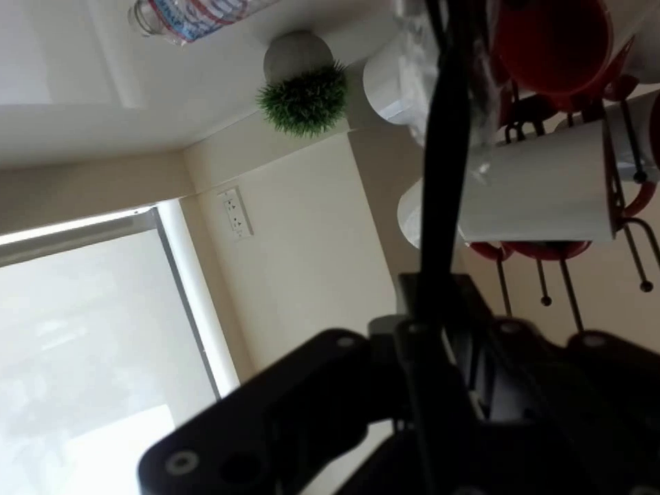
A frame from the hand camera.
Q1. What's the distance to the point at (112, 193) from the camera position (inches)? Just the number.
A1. 40.4

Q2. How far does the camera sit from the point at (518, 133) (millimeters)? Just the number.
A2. 421

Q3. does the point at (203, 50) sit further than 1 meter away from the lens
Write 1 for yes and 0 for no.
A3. 0

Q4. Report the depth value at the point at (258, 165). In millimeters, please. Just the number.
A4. 1038

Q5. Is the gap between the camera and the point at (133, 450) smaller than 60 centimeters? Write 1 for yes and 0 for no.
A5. 0

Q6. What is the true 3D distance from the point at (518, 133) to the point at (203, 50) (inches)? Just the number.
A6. 14.9

